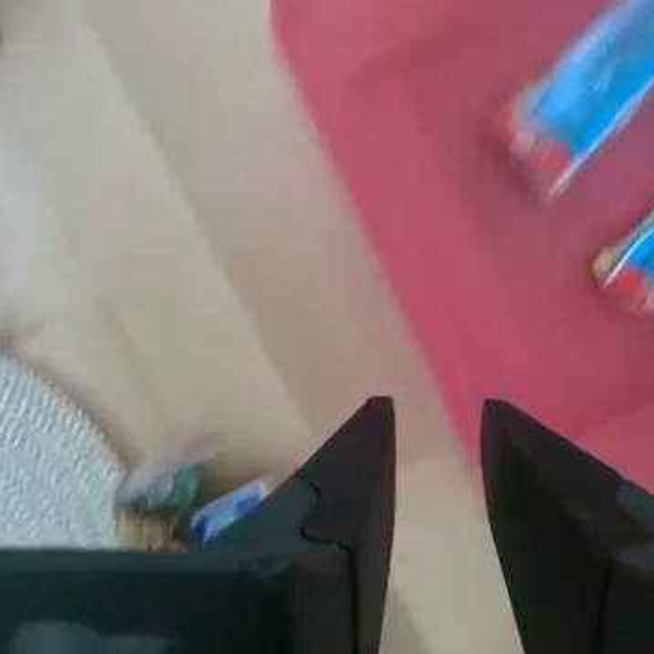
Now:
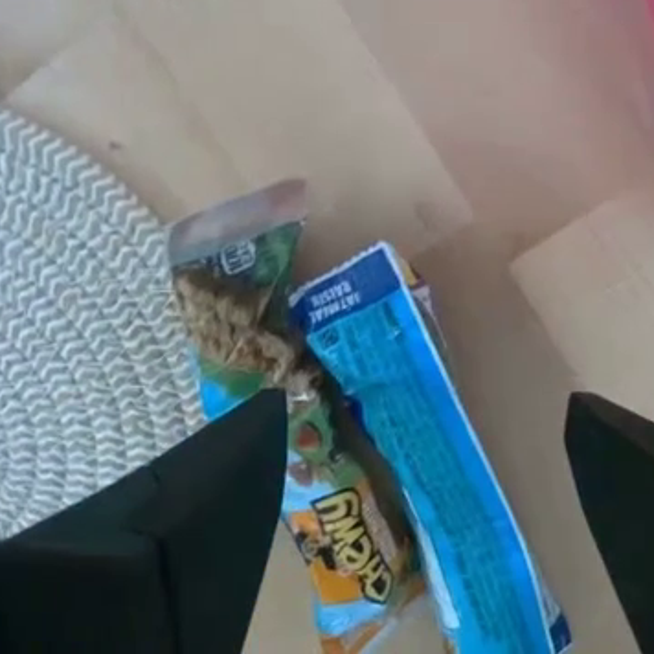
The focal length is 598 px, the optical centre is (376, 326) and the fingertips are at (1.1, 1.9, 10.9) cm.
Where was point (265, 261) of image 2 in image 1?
[179, 491]
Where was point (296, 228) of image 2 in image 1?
[203, 467]
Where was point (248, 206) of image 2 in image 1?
[173, 457]
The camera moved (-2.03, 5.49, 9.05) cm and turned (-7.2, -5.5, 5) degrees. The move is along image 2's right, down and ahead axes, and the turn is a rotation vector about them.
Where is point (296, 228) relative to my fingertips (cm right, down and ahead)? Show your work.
Same point in image 1: (203, 467)
Lens distortion: small
Without the rotation = (203, 467) rotated by (7.2, 5.5, -5) degrees = (276, 399)
Shift in y = 399 − 228 = 171 px
Pixels from centre = 399 − 326 = 73 px
Depth = (focal length × move down − pixels from centre × move ahead) ÷ shift = (598 × 5.49 − 73 × 9.05) ÷ 171 = (3283.02 − 660.65) ÷ 171 = 2622.37 ÷ 171 = 15.3 cm
Right of the camera = (x − centre x) × depth ÷ focal length = (296 − 376) × 15.3 ÷ 598 = -2.0 cm
Down from the camera = (y − centre y) × depth ÷ focal length = (228 − 326) × 15.3 ÷ 598 = -2.5 cm
Offset = (right, down, depth) − fingertips = (-2.0, -2.5, 15.3) − (1.1, 1.9, 10.9) = (-3.1, -4.4, 4.4) cm
Between the fingers? no
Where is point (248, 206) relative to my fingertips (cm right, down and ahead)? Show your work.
Same point in image 1: (173, 457)
Lens distortion: small
Without the rotation = (173, 457) rotated by (7.2, 5.5, -5) degrees = (247, 391)
Shift in y = 391 − 206 = 185 px
Pixels from centre = 391 − 326 = 65 px
Depth = (focal length × move down − pixels from centre × move ahead) ÷ shift = (598 × 5.49 − 65 × 9.05) ÷ 185 = (3283.02 − 588.25) ÷ 185 = 2694.77 ÷ 185 = 14.6 cm
Right of the camera = (x − centre x) × depth ÷ focal length = (248 − 376) × 14.6 ÷ 598 = -3.1 cm
Down from the camera = (y − centre y) × depth ÷ focal length = (206 − 326) × 14.6 ÷ 598 = -2.9 cm
Offset = (right, down, depth) − fingertips = (-3.1, -2.9, 14.6) − (1.1, 1.9, 10.9) = (-4.2, -4.8, 3.7) cm
Between the fingers? no
